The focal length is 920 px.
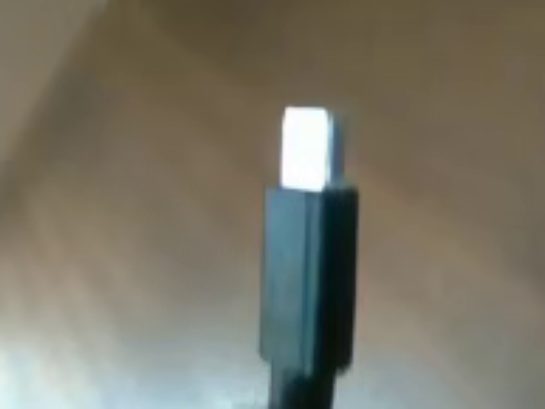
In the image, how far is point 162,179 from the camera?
72.5cm

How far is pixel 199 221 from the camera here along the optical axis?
660mm

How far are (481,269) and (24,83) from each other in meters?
0.636

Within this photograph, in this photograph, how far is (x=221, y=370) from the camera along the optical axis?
579mm

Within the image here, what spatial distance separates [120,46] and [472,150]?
0.484 metres

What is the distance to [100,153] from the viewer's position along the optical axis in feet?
2.695

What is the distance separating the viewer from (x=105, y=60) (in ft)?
2.924

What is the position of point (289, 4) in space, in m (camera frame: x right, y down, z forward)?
(0.013, -0.151, 0.682)

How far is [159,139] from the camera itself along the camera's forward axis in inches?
29.49

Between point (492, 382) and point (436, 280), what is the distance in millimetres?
66

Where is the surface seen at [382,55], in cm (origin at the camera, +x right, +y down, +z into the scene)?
(7.0, -9.5, 57.5)

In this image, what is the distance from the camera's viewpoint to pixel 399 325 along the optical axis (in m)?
0.481

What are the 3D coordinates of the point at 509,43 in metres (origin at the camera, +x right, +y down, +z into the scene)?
(0.131, -0.089, 0.496)

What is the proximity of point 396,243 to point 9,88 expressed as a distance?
579 mm

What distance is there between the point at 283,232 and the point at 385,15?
514 mm

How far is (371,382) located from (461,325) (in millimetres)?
61

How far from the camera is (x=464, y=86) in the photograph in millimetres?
510

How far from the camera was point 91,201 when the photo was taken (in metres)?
0.797
